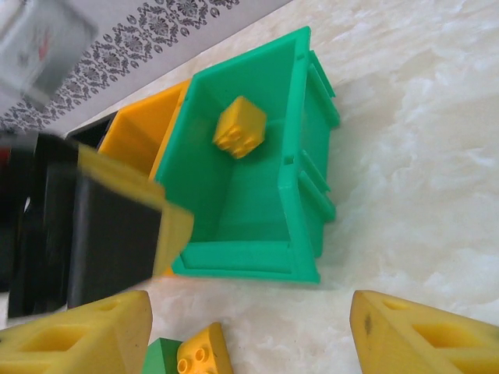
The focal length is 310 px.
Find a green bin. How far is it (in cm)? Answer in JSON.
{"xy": [257, 195], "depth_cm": 27.9}
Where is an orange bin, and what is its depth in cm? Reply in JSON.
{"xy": [140, 132], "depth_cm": 36.4}
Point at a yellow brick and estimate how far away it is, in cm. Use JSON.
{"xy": [204, 354], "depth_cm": 20.7}
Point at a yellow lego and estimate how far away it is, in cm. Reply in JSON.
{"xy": [239, 127], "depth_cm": 26.5}
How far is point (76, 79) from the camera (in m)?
0.576
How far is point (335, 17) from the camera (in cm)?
35.1
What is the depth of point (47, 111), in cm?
65.4
